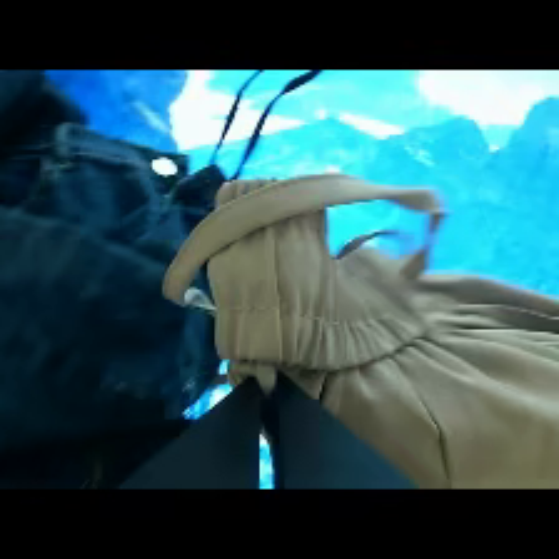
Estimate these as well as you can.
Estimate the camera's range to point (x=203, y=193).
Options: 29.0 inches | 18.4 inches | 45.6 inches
18.4 inches
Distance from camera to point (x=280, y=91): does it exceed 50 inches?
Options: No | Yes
No
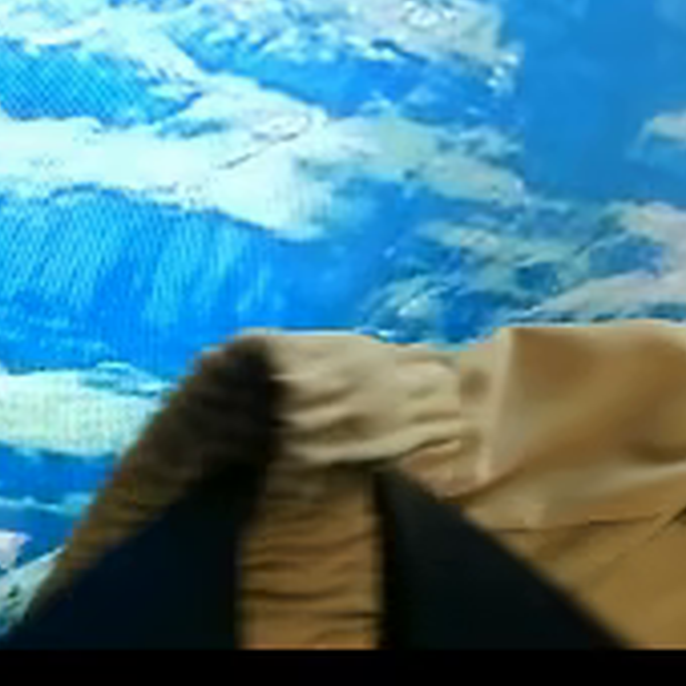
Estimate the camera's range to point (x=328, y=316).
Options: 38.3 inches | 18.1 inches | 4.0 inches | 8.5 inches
8.5 inches
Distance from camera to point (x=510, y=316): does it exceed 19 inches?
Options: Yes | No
No
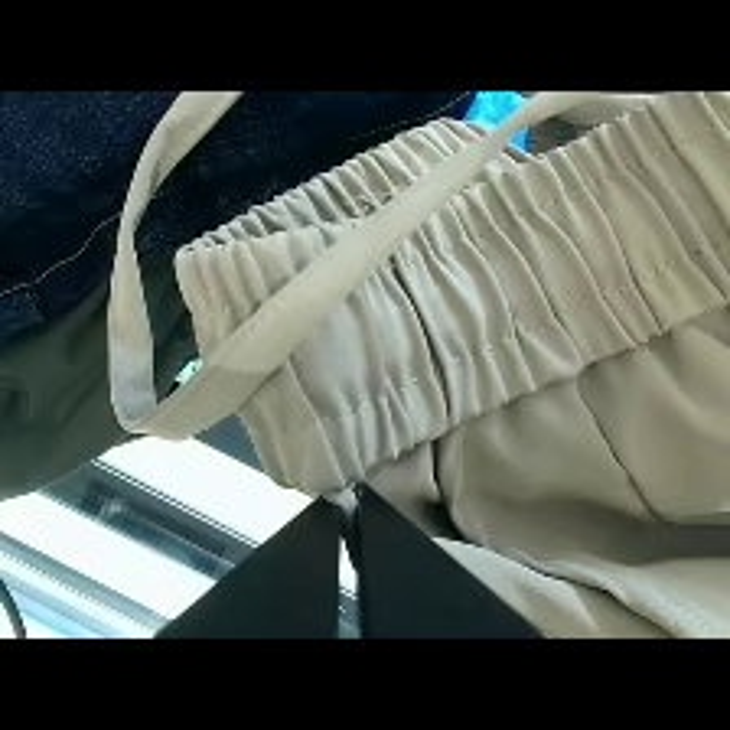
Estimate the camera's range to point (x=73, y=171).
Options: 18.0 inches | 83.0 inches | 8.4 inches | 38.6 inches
8.4 inches
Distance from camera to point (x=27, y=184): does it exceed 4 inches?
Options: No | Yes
Yes
